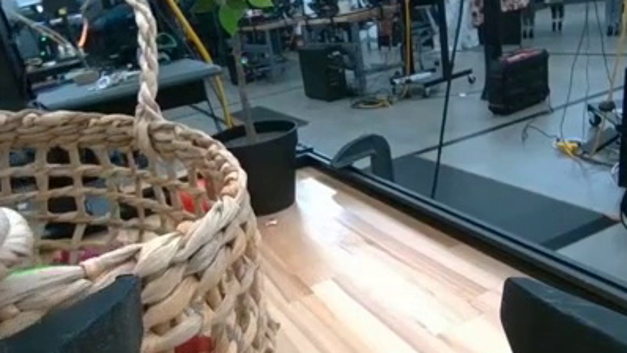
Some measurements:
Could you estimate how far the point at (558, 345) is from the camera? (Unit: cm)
That's 9.0 cm.
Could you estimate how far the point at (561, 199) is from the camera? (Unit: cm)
That's 275.5 cm.
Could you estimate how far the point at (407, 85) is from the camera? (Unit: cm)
That's 538.3 cm.
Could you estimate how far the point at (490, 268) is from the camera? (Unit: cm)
That's 43.8 cm.
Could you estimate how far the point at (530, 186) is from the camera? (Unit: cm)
That's 296.0 cm.
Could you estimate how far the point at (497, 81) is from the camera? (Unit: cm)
That's 455.6 cm.
